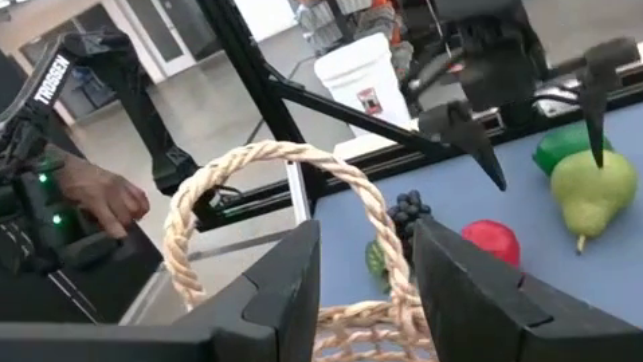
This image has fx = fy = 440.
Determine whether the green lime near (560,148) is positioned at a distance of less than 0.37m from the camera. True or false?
false

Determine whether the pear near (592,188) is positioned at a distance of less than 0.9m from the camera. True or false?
true

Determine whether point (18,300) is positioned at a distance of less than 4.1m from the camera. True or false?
true

